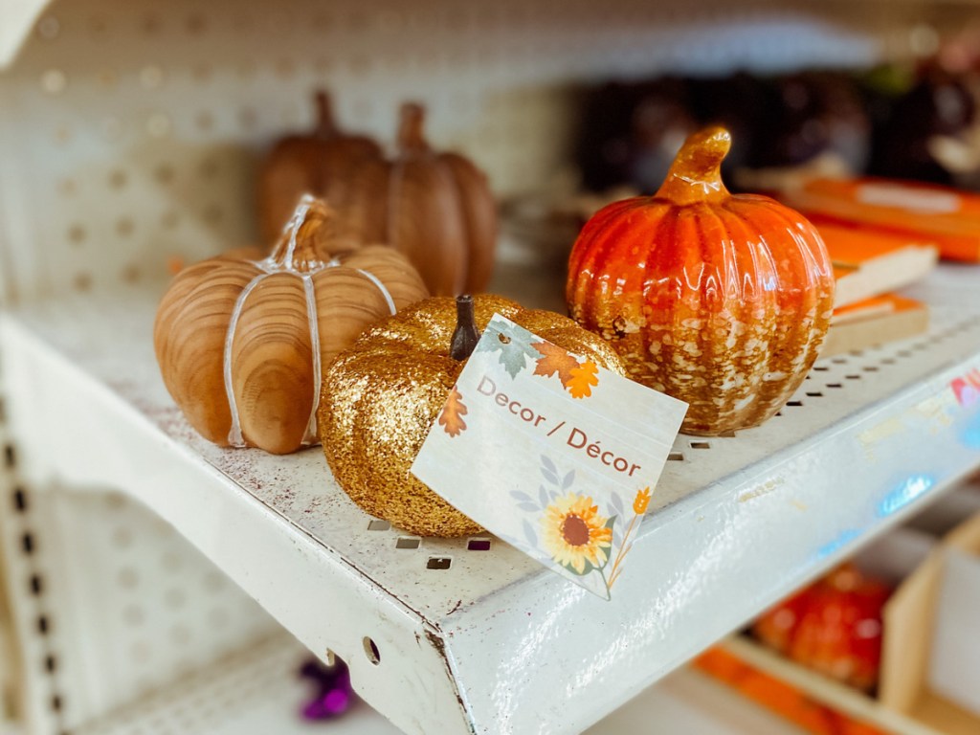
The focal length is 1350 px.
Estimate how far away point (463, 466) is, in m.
0.46
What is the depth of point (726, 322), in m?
0.53
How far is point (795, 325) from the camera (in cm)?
54.2
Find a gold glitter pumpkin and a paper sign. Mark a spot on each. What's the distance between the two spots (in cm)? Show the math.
Gold glitter pumpkin: pixel (412, 401), depth: about 47.3 cm
Paper sign: pixel (551, 452), depth: about 46.1 cm
Offset in the image plane: about 5.1 cm
Depth offset = 47.3 - 46.1 = 1.2 cm
Total distance = sqrt(offset in the image plane^2 + depth offset^2) = sqrt(5.1^2 + 1.2^2) = 5.2 cm
